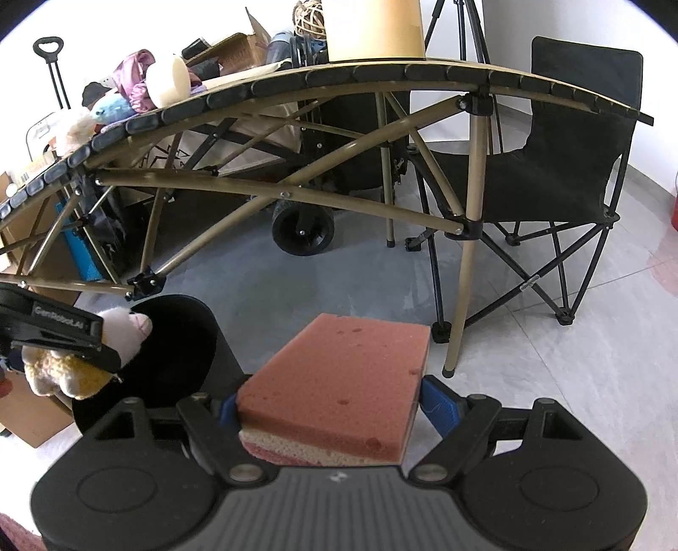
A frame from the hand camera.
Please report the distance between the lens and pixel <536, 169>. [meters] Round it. 0.52 m
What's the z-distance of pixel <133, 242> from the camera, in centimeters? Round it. 79 cm
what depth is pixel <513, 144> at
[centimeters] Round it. 148 cm
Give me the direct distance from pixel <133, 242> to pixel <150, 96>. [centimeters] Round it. 71 cm
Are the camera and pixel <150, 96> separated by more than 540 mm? no
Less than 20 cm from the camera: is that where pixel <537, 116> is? no
